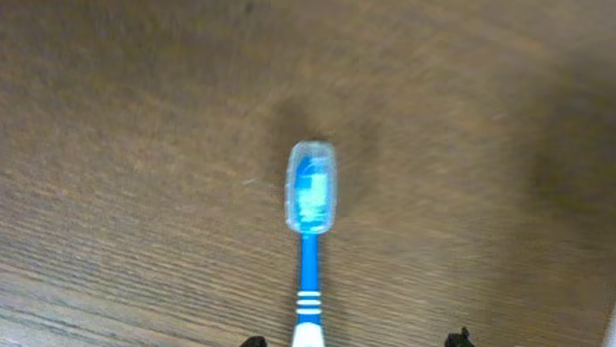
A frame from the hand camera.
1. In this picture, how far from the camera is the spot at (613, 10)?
About 0.193 metres.
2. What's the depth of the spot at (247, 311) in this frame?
Around 0.193 metres.
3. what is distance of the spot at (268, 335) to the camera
Somewhere near 0.192 metres.
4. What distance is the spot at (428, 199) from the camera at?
The spot at (428, 199) sits about 0.192 metres away.
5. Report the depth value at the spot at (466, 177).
The spot at (466, 177) sits about 0.191 metres away.
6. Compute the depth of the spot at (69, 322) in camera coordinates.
The camera is 0.199 metres from the spot at (69, 322).
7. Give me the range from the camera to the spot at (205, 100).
I'd say 0.203 metres.
